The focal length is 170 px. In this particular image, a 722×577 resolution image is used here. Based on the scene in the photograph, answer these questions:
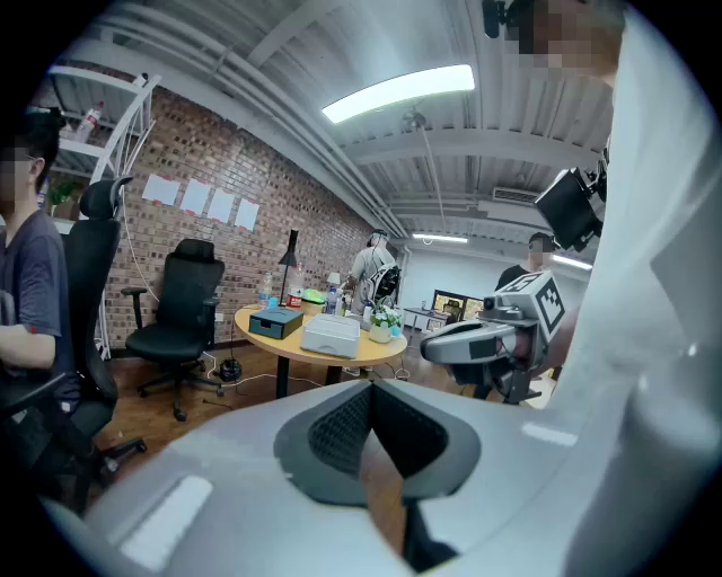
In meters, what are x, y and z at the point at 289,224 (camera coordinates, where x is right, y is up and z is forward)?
(-0.984, 0.869, 2.037)

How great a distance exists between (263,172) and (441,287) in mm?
4313

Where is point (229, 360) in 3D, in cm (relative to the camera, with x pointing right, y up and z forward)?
(-122.3, -62.7, 124.2)

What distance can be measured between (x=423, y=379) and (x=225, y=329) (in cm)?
246.1

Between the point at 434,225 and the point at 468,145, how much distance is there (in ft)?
9.07

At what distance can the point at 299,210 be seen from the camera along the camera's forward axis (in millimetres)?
2108

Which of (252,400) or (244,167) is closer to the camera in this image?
(252,400)

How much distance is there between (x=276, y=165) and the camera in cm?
165.0

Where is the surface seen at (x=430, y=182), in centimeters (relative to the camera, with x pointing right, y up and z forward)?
(108.8, 181.4, 243.6)

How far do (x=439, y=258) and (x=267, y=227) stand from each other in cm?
395.0

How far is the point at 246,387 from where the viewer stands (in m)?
1.14

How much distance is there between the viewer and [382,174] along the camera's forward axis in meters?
2.57

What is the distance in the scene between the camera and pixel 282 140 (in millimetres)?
1523

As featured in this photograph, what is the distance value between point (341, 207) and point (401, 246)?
228.7 centimetres

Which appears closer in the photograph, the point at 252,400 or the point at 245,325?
the point at 245,325

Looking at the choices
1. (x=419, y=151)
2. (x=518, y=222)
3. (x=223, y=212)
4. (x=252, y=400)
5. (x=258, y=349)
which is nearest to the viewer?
(x=252, y=400)

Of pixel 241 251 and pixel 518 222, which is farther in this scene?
pixel 518 222

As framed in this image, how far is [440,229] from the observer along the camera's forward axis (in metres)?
4.01

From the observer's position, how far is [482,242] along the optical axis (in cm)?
349.0

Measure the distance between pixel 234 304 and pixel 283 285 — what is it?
3.894ft

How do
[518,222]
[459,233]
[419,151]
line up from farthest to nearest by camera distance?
[459,233] → [518,222] → [419,151]

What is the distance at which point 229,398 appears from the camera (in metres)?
0.94

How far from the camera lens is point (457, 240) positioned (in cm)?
298.4
